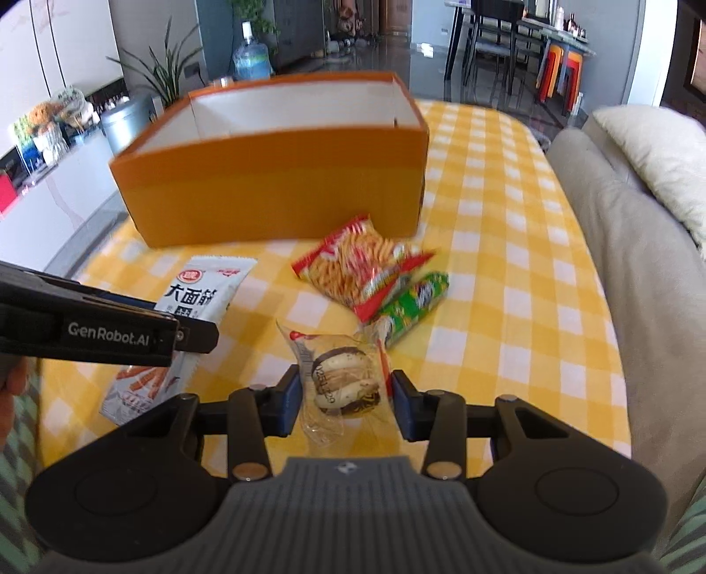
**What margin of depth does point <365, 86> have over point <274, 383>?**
~147 millimeters.

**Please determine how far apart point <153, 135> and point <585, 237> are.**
~695 millimeters.

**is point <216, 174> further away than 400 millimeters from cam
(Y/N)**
N.

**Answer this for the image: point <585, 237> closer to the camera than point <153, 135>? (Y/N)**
N.

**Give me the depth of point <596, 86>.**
~1548 millimeters.

